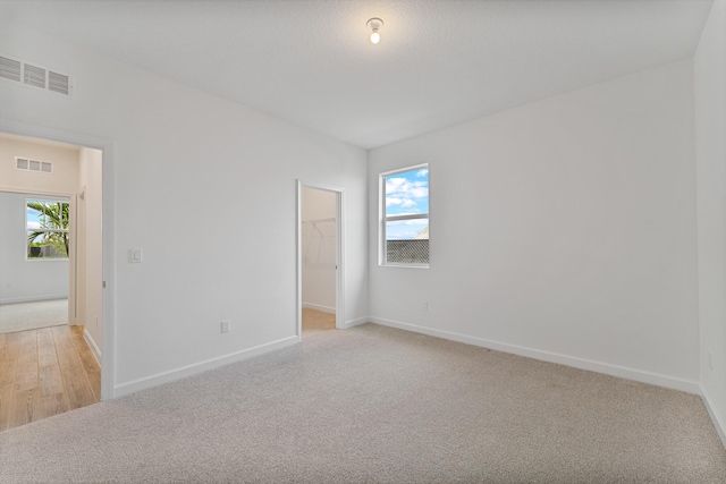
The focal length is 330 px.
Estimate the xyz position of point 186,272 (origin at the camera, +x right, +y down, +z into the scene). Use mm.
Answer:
(-1680, 292, 3111)

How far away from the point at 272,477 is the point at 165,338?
6.07 feet

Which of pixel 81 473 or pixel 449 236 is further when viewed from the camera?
pixel 449 236

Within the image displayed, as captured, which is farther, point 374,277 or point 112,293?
point 374,277

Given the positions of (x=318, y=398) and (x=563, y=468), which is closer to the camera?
(x=563, y=468)

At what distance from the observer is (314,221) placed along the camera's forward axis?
618cm

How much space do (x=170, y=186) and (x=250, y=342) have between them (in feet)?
5.96

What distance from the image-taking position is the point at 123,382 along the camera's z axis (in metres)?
2.67

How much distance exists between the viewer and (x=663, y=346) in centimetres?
278

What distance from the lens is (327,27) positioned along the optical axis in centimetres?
228

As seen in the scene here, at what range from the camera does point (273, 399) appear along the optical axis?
259cm

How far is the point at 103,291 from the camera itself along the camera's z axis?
2.63m

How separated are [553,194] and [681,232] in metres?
1.04

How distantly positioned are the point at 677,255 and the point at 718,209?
2.54 ft

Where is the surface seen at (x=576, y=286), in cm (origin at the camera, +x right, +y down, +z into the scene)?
(211, 44, 323)

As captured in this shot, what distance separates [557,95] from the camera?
331cm

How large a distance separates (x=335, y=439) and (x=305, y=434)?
20 cm

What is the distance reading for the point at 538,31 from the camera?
7.57 ft

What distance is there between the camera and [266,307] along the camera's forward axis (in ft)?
12.4

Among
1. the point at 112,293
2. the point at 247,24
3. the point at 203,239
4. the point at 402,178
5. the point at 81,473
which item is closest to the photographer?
the point at 81,473

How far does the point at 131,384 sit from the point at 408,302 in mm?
3237

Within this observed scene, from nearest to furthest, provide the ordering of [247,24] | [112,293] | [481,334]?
1. [247,24]
2. [112,293]
3. [481,334]

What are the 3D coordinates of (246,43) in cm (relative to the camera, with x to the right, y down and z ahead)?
(-88, -150, 246)
